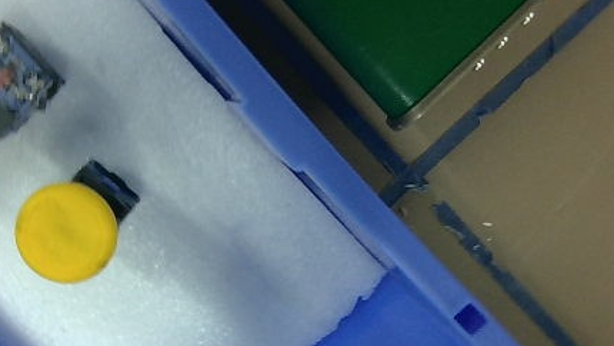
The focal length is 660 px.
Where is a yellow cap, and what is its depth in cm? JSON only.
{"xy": [64, 225], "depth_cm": 25.7}
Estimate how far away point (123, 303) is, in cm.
33.9
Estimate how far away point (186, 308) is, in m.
0.34
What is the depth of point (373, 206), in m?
0.23
